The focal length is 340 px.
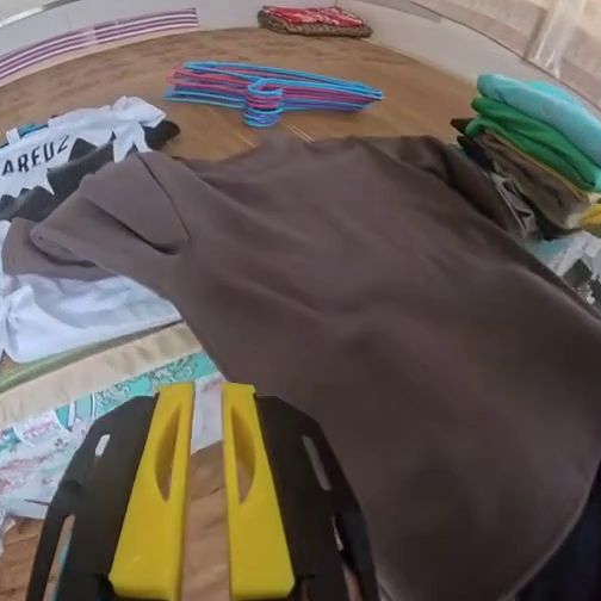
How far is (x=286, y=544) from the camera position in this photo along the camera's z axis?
0.060 metres

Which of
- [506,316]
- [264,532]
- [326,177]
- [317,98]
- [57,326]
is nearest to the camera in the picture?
[264,532]

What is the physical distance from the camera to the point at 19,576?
44.2 centimetres

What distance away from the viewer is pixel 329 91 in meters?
0.720

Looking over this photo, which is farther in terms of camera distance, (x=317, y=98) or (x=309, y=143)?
(x=317, y=98)

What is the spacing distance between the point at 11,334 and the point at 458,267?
53.4 centimetres

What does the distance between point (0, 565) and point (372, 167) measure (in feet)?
4.138

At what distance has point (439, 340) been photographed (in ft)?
1.114

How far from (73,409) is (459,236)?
540mm

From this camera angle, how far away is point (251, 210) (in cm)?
42.8

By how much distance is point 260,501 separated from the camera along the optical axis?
69mm

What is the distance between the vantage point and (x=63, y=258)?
1.124 feet

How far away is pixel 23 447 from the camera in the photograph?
255mm

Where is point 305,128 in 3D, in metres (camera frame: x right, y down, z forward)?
(0.027, -0.371, 0.704)

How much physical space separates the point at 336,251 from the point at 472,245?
218 millimetres

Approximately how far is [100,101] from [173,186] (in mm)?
755

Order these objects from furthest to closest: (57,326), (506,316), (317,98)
1. (317,98)
2. (506,316)
3. (57,326)

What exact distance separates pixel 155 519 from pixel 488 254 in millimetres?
520

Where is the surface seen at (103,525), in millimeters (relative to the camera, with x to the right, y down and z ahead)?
(-42, 48, 53)

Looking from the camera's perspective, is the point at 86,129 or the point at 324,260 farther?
the point at 86,129

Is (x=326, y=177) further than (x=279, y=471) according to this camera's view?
Yes

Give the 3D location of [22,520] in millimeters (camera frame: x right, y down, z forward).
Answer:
(-722, 558, 539)

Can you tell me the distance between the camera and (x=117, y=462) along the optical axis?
0.071m
